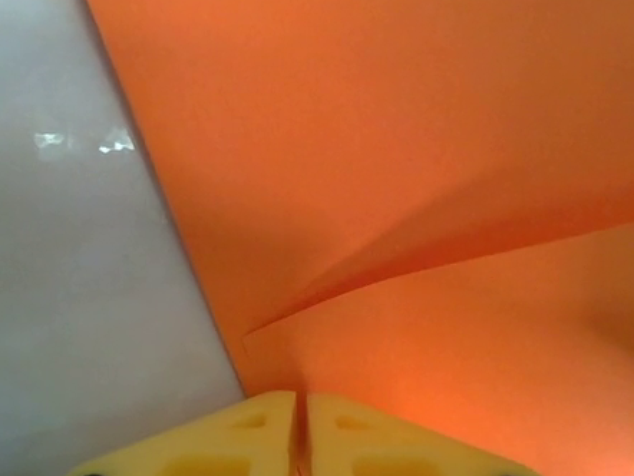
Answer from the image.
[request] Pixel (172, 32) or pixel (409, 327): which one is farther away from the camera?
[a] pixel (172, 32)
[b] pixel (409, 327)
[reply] [b]
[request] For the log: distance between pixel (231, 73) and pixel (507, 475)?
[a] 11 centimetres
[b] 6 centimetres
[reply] [b]
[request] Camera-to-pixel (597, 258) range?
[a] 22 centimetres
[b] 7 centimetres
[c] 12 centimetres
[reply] [c]
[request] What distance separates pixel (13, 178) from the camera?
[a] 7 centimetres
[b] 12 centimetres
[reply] [a]
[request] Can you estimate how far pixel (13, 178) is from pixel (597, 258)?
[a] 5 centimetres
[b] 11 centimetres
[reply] [b]
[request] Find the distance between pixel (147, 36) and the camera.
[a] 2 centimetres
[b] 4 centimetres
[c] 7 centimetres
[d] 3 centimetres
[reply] [c]
